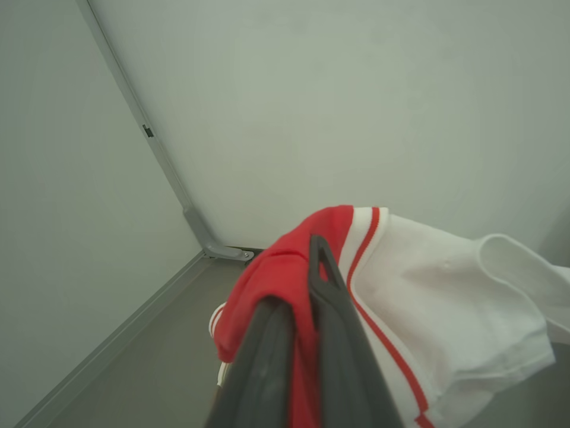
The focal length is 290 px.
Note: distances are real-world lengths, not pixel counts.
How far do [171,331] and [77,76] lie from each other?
2.182ft

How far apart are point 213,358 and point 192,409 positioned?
0.390ft

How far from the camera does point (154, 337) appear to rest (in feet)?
2.69

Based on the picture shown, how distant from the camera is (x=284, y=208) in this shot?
0.80m

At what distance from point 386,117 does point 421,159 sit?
0.10m

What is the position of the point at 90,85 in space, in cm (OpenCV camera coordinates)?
(-45.6, -30.1, 74.5)

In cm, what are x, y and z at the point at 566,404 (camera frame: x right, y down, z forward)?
(43.0, 29.2, 35.8)

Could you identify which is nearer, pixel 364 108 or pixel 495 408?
pixel 495 408

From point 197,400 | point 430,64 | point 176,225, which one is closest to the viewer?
point 430,64

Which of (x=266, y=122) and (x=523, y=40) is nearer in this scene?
(x=523, y=40)

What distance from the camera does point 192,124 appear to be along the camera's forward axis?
80.1cm

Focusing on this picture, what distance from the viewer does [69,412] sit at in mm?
680

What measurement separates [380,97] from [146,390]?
80.8 centimetres

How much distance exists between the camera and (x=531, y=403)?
14.96 inches

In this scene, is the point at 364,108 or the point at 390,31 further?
the point at 364,108

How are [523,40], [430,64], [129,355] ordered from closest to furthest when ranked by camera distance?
[523,40] → [430,64] → [129,355]

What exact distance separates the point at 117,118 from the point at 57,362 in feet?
1.97

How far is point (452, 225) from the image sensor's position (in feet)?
1.86

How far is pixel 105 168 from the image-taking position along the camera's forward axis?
773mm

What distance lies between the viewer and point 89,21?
73.7cm

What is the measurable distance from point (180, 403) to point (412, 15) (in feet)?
2.77

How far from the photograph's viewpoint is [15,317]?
620mm

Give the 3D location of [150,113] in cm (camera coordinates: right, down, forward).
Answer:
(-36.4, -27.2, 85.4)
